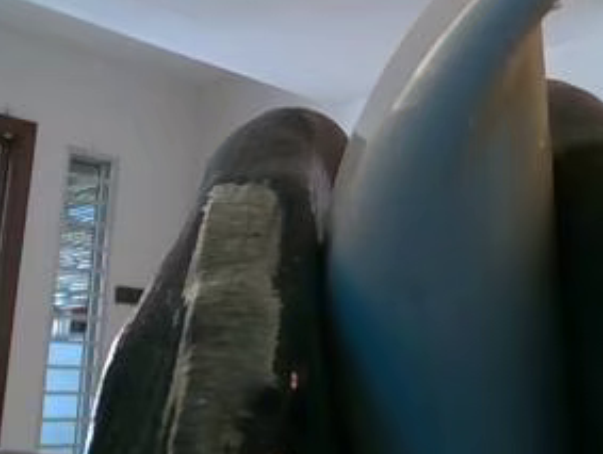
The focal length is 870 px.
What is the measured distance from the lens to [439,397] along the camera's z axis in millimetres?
67

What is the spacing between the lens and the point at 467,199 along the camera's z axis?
0.066 metres

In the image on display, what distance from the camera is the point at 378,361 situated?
0.068 m

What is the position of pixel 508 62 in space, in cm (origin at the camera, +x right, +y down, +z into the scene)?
(1.5, -1.2, 6.3)

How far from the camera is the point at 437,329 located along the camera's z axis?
0.215ft

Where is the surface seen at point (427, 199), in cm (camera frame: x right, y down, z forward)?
(1.0, -0.2, 6.6)

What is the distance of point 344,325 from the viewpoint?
2.69 inches

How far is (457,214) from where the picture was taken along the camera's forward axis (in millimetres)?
66

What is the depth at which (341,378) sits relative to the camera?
6.9 centimetres

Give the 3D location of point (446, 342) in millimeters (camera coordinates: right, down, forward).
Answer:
(11, 8, 66)

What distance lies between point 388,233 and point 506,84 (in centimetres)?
1.5

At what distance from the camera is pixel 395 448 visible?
0.228 ft

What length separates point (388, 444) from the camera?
0.069 metres
